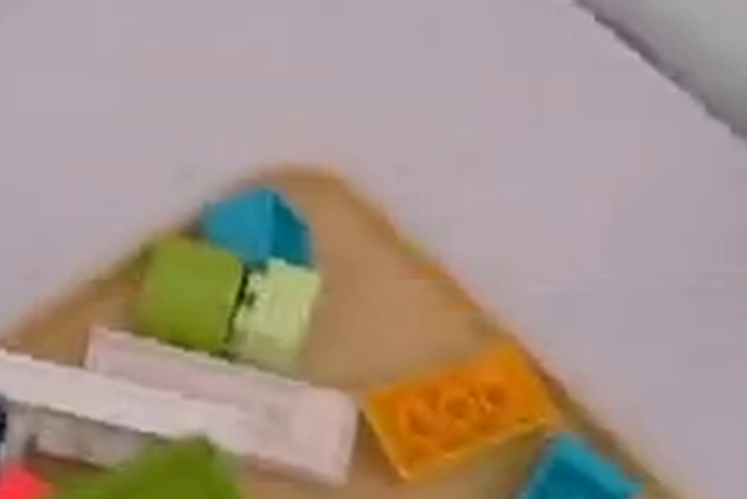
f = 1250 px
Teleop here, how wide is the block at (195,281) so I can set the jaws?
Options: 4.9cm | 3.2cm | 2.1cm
3.2cm
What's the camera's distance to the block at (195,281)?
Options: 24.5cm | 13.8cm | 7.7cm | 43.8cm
43.8cm
